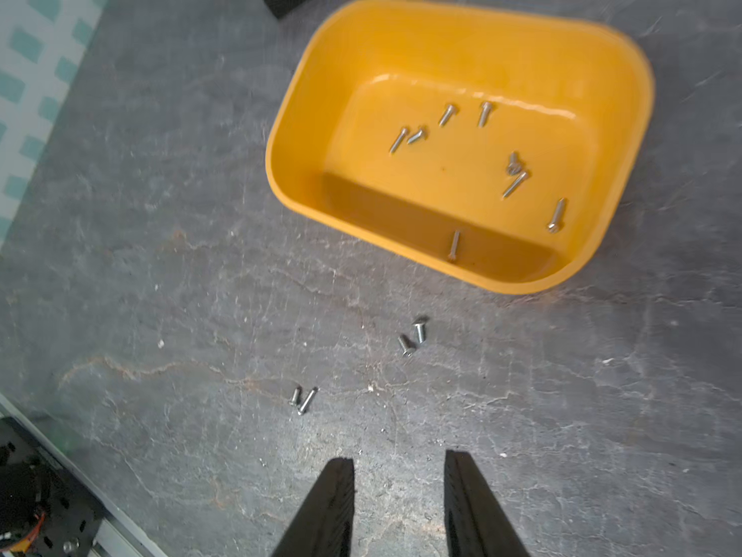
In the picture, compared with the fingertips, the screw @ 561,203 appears higher.
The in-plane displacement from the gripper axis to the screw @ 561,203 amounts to 11.9 cm right and 3.0 cm up.
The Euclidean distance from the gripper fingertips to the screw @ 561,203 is 22.6 cm.
